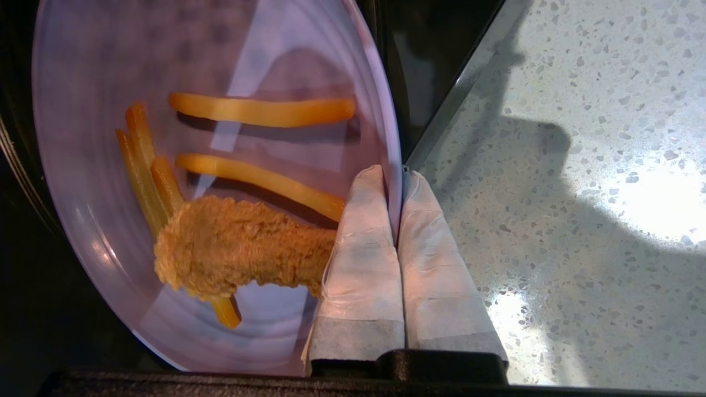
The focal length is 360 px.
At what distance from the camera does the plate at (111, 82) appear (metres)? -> 0.188
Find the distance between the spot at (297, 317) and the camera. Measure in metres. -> 0.180
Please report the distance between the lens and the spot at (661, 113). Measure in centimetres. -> 13.7
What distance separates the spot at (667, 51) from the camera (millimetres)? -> 132
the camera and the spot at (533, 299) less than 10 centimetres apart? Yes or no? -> No.
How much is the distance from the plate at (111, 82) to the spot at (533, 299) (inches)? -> 9.7
